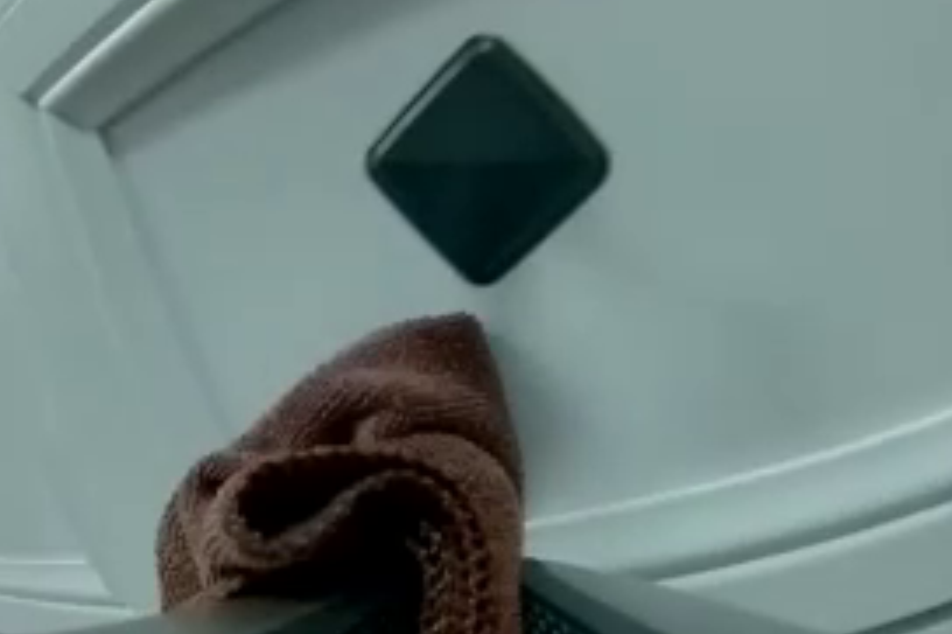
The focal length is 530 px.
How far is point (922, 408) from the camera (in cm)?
8.7
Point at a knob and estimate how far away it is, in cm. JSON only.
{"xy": [484, 162], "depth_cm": 7.9}
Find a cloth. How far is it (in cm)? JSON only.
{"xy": [397, 551], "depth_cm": 9.5}
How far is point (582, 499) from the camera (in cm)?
10.8
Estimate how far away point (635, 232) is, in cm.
9.4
